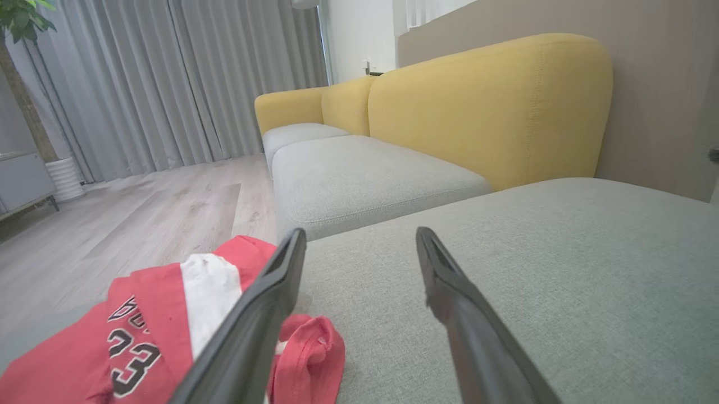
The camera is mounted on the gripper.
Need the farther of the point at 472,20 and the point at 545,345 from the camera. The point at 472,20.
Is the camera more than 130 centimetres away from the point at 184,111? Yes.
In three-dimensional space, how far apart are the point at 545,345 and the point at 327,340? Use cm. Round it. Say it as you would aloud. Seventeen centimetres.
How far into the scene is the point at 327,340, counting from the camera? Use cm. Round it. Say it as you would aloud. Twenty-one centimetres.
